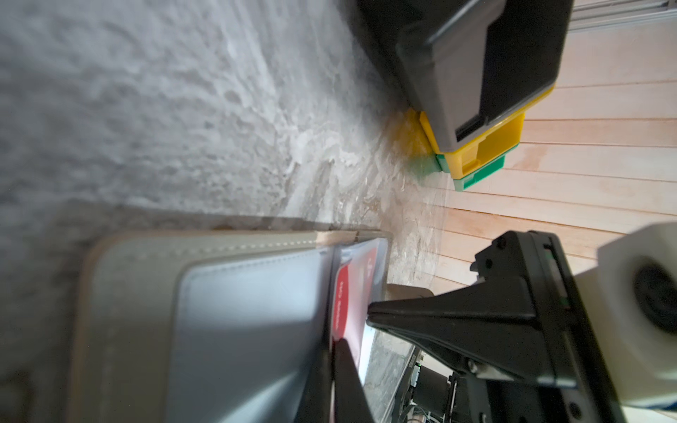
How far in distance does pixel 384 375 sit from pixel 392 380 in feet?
0.232

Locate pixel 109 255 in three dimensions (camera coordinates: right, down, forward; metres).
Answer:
(-0.037, 0.006, 0.039)

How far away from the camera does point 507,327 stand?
0.366ft

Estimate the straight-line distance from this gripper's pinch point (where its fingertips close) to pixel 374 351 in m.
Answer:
0.129

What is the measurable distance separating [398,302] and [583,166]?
73.7cm

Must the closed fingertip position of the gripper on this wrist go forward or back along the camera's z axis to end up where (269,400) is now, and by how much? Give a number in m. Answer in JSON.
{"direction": "back", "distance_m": 0.021}

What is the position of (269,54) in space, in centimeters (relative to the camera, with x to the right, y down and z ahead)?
(-1.6, -3.9, 6.1)

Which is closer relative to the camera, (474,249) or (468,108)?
(468,108)

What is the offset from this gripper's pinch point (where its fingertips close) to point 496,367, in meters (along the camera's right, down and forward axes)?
(0.077, 0.013, 0.014)

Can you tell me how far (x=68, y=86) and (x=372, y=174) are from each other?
0.382ft

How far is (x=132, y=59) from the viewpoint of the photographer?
0.126 ft

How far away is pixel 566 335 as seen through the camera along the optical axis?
0.110 meters

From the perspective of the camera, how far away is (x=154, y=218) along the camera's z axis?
45 millimetres

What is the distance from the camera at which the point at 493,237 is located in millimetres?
661

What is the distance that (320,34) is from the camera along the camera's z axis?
76mm

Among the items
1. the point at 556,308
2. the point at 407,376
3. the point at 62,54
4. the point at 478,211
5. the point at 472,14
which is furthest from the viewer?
the point at 478,211

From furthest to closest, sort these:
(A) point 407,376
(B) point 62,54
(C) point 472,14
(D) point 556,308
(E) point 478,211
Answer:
(E) point 478,211
(A) point 407,376
(D) point 556,308
(C) point 472,14
(B) point 62,54

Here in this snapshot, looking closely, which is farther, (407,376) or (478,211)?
(478,211)

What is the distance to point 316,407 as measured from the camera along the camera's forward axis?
0.063 meters

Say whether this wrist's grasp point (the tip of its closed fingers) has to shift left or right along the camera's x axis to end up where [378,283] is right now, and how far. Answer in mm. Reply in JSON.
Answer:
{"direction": "right", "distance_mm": 31}

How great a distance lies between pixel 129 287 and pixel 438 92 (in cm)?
11.2

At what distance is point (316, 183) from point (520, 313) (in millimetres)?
114

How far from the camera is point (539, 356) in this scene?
4.08 inches

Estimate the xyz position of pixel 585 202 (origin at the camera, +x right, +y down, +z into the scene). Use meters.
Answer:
(0.613, -0.035, 0.570)

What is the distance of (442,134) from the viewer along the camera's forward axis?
139 millimetres

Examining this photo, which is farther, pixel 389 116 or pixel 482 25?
pixel 389 116

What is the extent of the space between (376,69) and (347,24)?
31 mm
